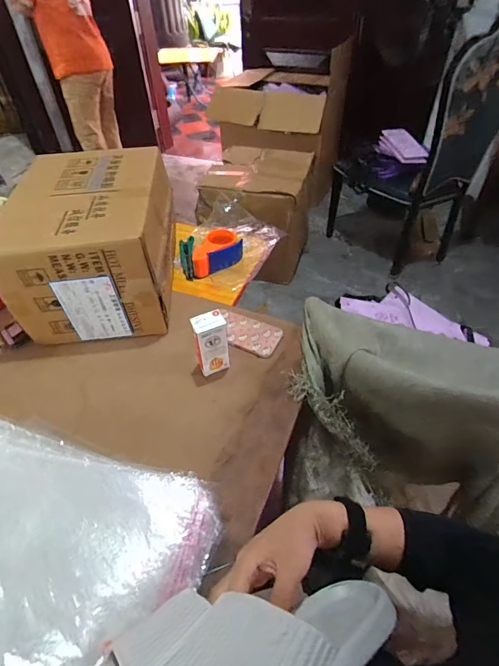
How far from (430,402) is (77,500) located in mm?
570

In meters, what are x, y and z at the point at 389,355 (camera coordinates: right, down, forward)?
(0.254, 0.041, 0.685)

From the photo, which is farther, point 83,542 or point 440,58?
point 440,58

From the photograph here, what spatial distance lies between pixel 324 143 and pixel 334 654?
6.577 feet

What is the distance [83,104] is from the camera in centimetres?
201.0

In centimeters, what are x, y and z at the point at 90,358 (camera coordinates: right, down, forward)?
(-32.3, 5.1, 76.9)

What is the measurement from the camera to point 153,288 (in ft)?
2.33

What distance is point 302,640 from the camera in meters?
0.28

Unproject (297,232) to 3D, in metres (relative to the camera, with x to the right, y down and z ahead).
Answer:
(0.213, -0.444, 1.675)

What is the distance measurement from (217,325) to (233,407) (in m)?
0.16

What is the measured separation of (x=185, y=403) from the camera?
27.22 inches

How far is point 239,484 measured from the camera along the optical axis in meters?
0.59

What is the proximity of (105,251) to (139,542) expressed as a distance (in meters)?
0.45

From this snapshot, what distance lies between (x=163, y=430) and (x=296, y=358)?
28.0cm

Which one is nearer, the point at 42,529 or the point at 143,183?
the point at 42,529

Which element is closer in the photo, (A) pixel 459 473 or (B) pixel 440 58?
(A) pixel 459 473

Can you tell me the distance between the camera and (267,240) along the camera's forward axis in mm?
1014

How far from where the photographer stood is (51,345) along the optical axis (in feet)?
2.60

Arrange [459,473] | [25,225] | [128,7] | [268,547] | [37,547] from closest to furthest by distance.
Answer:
[268,547], [37,547], [25,225], [459,473], [128,7]

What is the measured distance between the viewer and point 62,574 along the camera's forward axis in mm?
478

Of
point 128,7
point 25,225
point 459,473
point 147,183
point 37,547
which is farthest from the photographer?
point 128,7

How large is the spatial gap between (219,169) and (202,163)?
937mm

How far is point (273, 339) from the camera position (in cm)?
77.0
